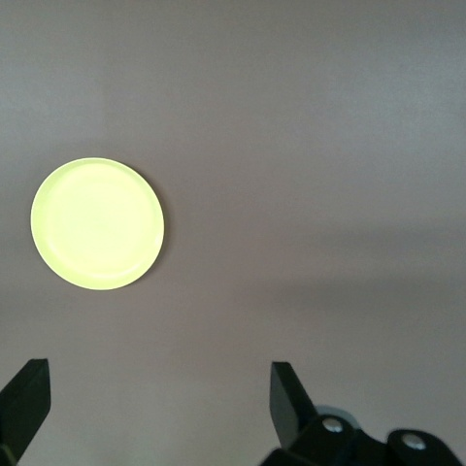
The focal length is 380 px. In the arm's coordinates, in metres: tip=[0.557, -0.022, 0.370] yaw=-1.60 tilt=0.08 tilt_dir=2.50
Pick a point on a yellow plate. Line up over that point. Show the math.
Yellow plate: at (97, 238)
Going straight down, the gripper lands at: (190, 228)
Error right in the image ≈ -0.133 m
Error up in the image ≈ -0.013 m
Image right, in the arm's axes = (cos(yaw), sin(yaw)) = (cos(-1.60), sin(-1.60)) = (-0.029, -1.000)
Image up, in the arm's axes = (-sin(yaw), cos(yaw)) = (1.000, -0.029)
Move = error right · image right + error up · image up = -0.133 · (-0.029, -1.000) + (-0.013) · (1.000, -0.029) = (-0.009, 0.133) m
New position = tip + move = (0.557, -0.022) + (-0.009, 0.133) = (0.548, 0.111) m
Distance to move = √((-0.009)² + 0.133²) = 0.133 m
Lined up before moving (within 0.02 m)? 0.133 ≥ 0.02, so no
